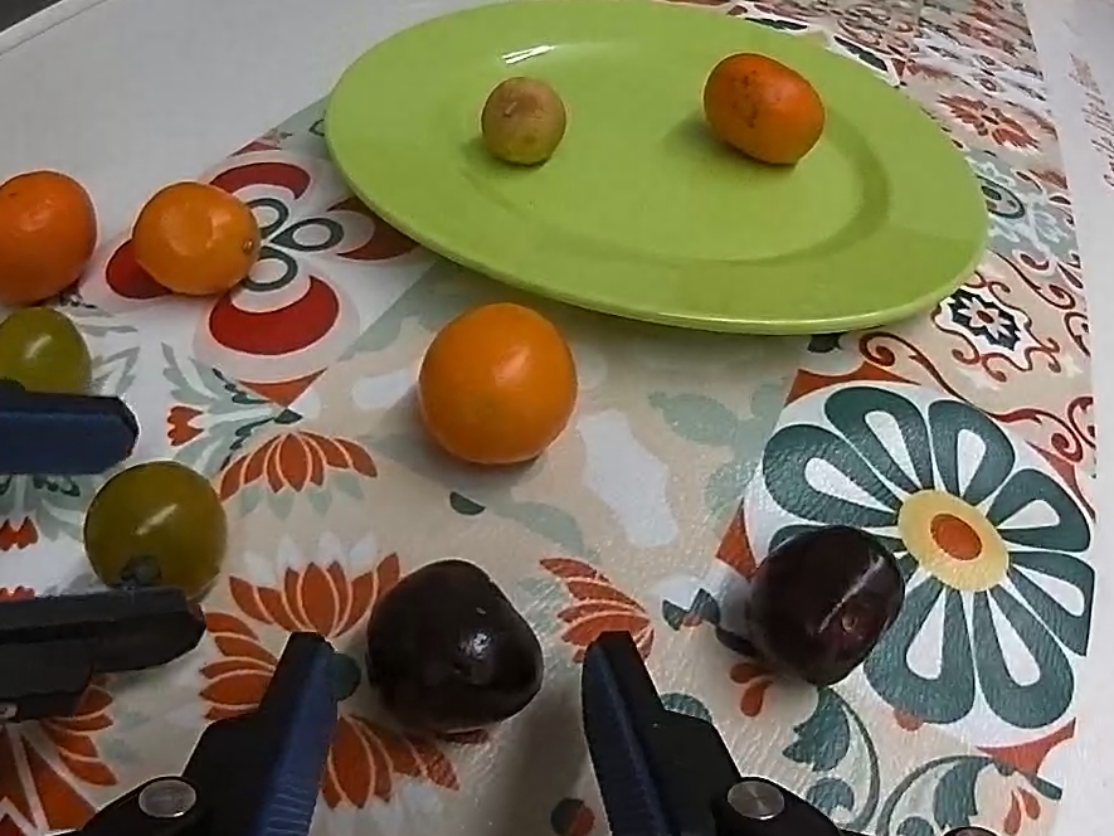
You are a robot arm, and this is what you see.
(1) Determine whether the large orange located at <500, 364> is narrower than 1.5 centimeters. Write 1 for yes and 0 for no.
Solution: 0
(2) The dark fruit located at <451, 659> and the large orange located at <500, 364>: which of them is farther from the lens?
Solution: large orange
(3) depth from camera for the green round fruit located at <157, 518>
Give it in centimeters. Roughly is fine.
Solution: 13
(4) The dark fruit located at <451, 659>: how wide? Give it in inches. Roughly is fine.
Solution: 1
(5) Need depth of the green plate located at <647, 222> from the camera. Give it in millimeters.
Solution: 212
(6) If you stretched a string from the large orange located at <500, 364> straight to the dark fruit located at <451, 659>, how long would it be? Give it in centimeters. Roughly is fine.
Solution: 6
